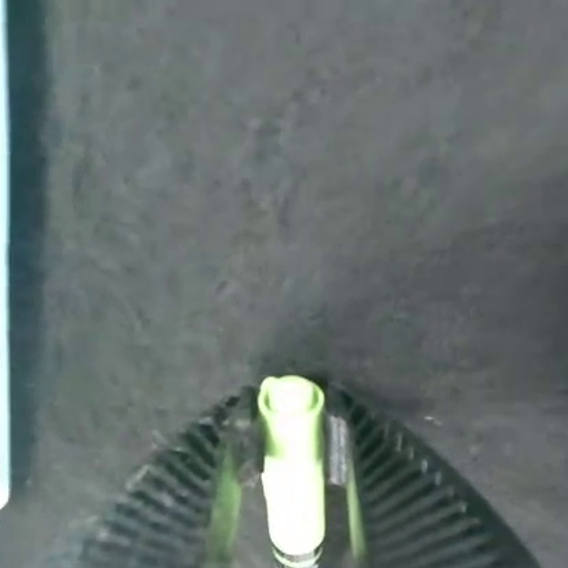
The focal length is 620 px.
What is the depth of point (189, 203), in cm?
10.9
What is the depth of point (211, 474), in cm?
10.5
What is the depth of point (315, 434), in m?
0.122
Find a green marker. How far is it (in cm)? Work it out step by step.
Position in the image: (291, 400)
Edge pixels: (268, 519), (325, 518)
Apparent size = √((325 - 268)² + (519 - 518)²) = 57 px
Physical size ≈ 1.2 cm
Distance = focal length × physical size / apparent size = 620 × 1.2 / 57 = 13.1 cm
